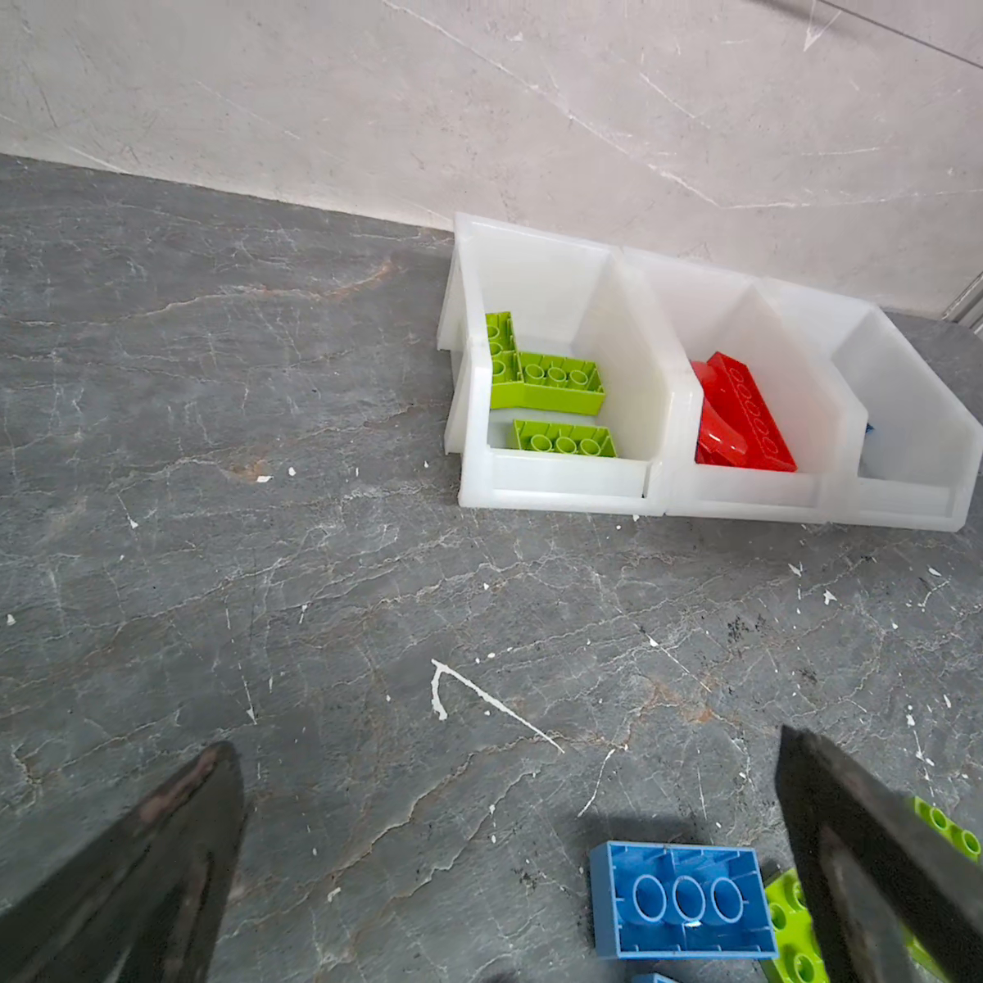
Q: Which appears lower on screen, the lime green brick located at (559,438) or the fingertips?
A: In the image, the fingertips appear lower than the lime green brick located at (559,438).
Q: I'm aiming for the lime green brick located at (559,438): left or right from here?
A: Right.
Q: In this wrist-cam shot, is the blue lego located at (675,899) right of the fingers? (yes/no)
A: Yes.
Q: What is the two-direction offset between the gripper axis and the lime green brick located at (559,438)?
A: The gripper should go 2.8 centimeters right and 4.3 centimeters down.
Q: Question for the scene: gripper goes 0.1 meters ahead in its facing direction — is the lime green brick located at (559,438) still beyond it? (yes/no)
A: Yes.
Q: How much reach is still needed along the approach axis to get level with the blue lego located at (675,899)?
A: About 5.2 centimeters along the axis.
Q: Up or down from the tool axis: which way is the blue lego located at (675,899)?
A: For pointing at the blue lego located at (675,899), the required vertical shift in the gripper's frame is down.
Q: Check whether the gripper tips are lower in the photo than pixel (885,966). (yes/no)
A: No.
